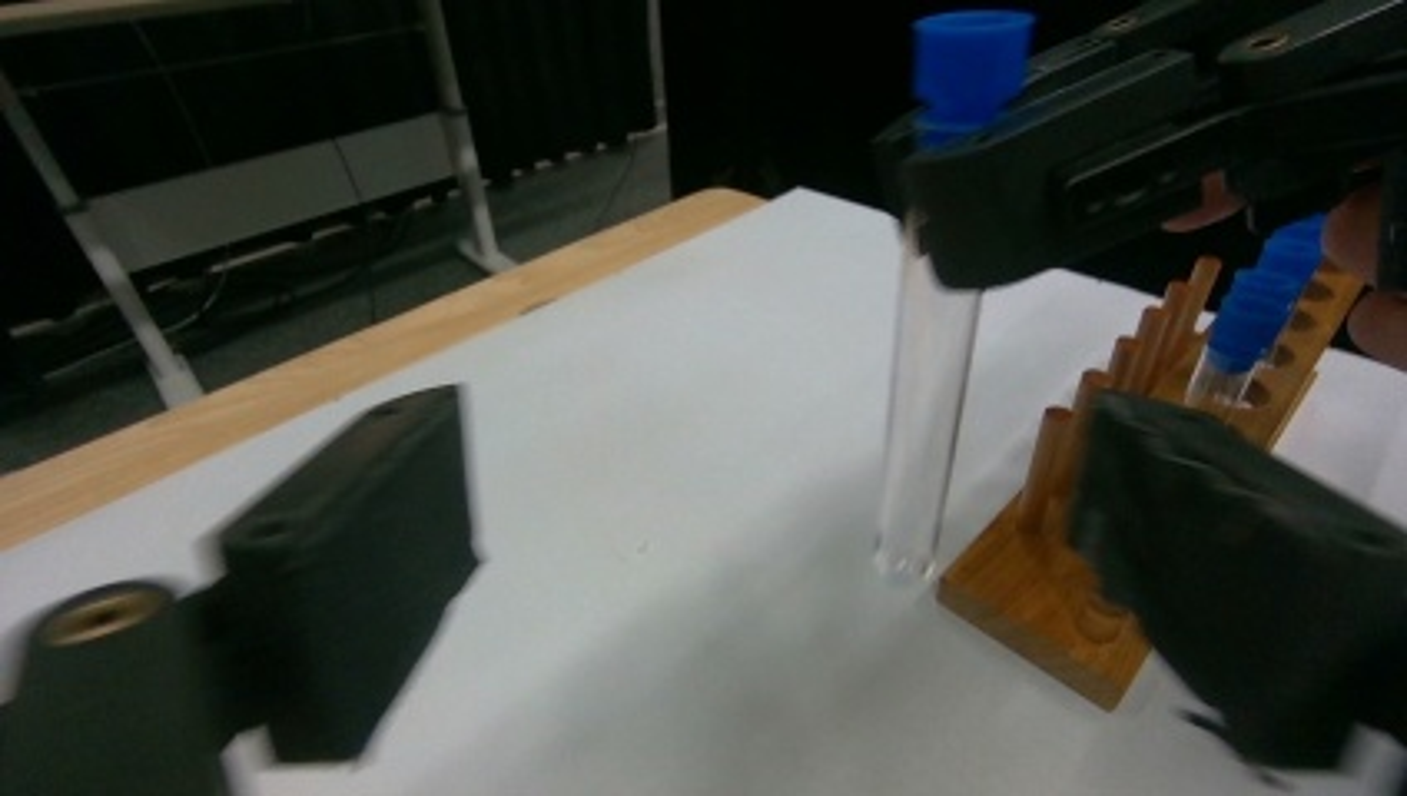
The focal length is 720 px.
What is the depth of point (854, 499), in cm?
32.2
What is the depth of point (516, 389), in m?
0.396
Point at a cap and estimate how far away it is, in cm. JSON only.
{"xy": [970, 58], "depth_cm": 10.9}
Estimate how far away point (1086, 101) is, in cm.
10.1
